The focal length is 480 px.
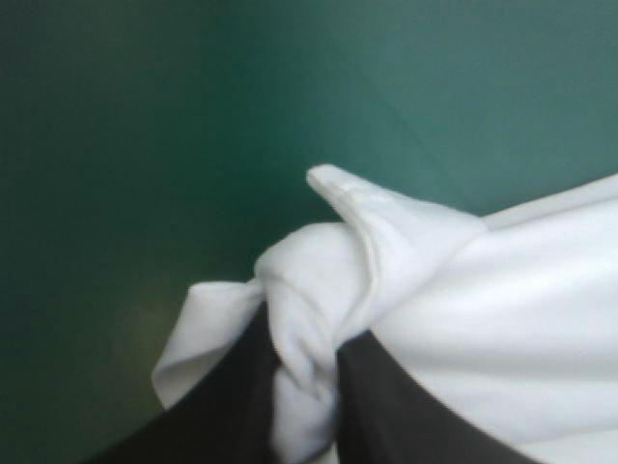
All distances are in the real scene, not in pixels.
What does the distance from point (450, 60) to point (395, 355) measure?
0.094 meters

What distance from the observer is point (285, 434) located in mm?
90

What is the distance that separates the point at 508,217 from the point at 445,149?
29 mm

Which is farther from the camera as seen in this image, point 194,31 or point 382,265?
point 194,31

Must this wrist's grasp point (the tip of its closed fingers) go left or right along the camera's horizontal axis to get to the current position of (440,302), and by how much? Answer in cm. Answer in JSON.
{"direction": "right", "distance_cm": 3.4}

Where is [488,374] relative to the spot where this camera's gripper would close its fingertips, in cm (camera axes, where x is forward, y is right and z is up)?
(0.8, 4.7, -1.3)

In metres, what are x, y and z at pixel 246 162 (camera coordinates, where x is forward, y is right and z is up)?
(0.161, -0.020, 0.015)

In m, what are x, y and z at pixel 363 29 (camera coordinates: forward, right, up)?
(0.157, 0.019, 0.059)

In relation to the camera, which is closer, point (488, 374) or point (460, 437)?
point (460, 437)

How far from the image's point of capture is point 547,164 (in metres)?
0.152

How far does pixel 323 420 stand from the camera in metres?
0.091

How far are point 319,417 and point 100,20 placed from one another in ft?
0.481

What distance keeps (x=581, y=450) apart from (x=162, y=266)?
13.7 centimetres

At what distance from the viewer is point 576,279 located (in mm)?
129

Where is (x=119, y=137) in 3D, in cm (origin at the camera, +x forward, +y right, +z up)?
(16.5, -6.4, 2.4)

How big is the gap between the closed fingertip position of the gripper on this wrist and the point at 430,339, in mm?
31

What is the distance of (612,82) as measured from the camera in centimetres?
15.0

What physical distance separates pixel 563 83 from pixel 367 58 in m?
0.062

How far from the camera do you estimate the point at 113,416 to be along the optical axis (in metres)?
0.166

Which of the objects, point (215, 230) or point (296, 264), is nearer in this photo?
point (296, 264)

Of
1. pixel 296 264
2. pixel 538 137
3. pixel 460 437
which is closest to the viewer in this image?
pixel 460 437

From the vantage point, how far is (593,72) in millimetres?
151

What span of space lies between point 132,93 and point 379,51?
0.277 ft

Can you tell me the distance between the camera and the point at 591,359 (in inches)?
5.04

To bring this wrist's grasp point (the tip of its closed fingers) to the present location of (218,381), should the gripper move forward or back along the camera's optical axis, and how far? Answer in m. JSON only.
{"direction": "back", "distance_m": 0.040}

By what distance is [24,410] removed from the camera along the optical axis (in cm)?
17.0

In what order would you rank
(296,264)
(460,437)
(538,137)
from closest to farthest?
(460,437) → (296,264) → (538,137)
